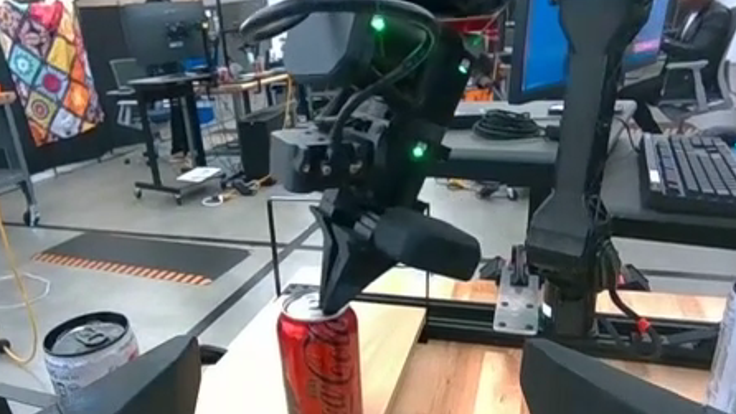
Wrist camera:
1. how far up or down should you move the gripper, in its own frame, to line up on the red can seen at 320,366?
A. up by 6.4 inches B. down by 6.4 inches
B.
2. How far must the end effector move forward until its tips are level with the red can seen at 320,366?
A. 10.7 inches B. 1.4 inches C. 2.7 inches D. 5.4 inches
A.
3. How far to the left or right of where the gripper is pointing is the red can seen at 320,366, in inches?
left by 0.2 inches
